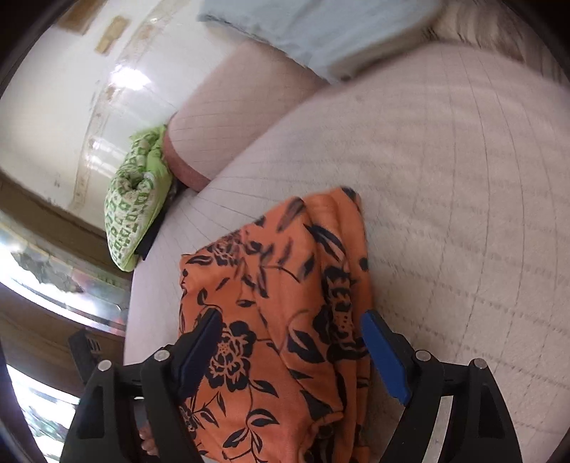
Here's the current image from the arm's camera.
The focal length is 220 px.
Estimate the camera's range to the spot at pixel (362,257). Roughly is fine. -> 17 centimeters
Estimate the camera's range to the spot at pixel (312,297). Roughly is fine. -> 15 centimeters
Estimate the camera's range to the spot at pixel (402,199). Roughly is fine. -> 18 centimeters
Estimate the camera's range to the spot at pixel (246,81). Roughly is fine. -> 40 centimeters
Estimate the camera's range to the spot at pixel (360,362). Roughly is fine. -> 13 centimeters
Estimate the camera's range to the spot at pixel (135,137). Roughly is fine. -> 70 centimeters
